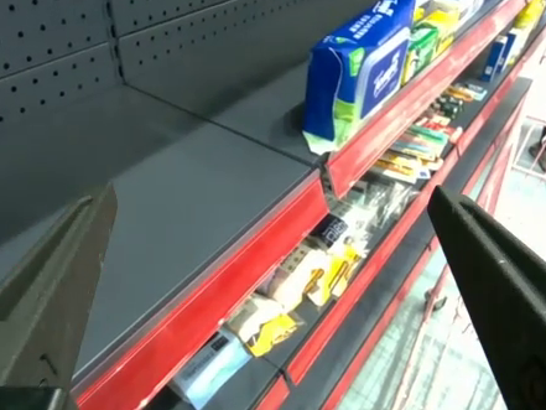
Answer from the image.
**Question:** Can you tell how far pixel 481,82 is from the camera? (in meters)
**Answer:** 1.51 metres

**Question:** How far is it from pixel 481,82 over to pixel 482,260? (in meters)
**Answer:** 1.62 metres

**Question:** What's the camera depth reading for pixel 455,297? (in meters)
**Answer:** 1.44 metres

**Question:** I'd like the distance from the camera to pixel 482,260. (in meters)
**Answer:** 0.11 metres

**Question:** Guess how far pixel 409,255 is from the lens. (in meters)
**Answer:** 1.40 metres

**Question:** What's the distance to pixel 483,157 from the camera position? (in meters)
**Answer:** 1.74 metres

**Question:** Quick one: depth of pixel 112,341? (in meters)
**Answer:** 0.25 metres

